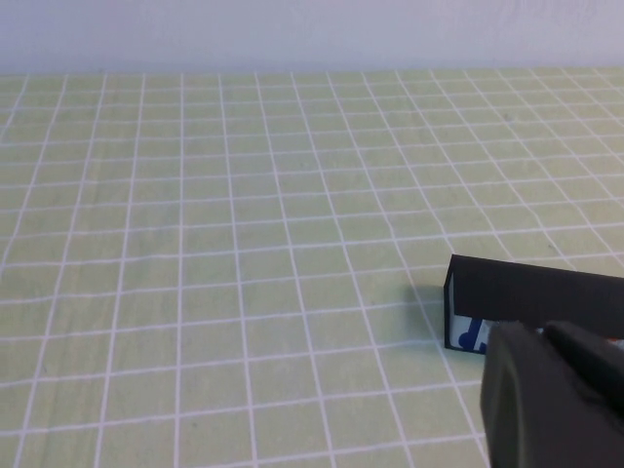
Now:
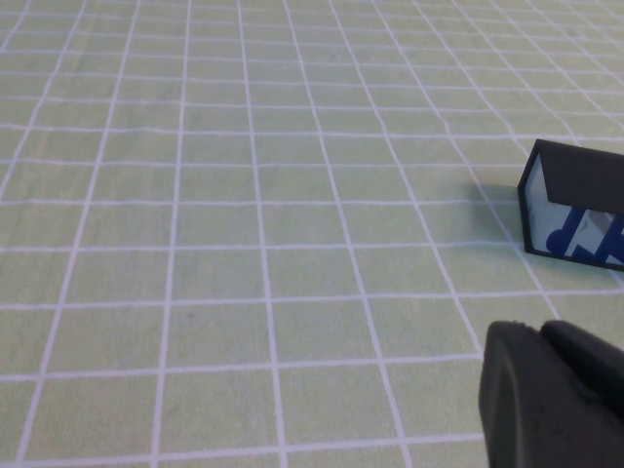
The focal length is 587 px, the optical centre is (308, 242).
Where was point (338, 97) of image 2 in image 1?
[306, 208]
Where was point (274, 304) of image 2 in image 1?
[254, 410]
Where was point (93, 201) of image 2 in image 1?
[117, 329]
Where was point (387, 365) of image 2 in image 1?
[336, 455]
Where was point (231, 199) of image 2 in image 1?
[221, 317]
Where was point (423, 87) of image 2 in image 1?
[375, 190]
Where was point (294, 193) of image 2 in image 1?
[270, 307]
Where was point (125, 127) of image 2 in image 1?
[137, 255]
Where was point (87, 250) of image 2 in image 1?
[116, 374]
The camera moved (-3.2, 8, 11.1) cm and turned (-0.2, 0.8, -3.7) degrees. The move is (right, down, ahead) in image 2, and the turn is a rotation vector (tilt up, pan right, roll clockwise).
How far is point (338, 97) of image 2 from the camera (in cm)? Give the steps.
In image 1: (306, 208)
Lens distortion: small
Corrected for the turn = (306, 208) rotated by (0.2, -0.8, 3.7) degrees = (300, 206)
Shift in y = 206 - 97 = 109 px
Pixels from centre = 206 - 242 = -36 px
Depth = (focal length * move down - pixels from centre * move ahead) / shift = (587 * 8 - (-36) * 11.1) / 109 = (4696 - (-399.6)) / 109 = 5095.6 / 109 = 46.7 cm
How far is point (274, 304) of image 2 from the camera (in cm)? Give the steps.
In image 1: (254, 410)
Lens distortion: small
Corrected for the turn = (254, 410) rotated by (0.2, -0.8, 3.7) degrees = (235, 404)
Shift in y = 404 - 304 = 100 px
Pixels from centre = 404 - 242 = 162 px
Depth = (focal length * move down - pixels from centre * move ahead) / shift = (587 * 8 - 162 * 11.1) / 100 = (4696 - 1798.2) / 100 = 2897.8 / 100 = 29.0 cm
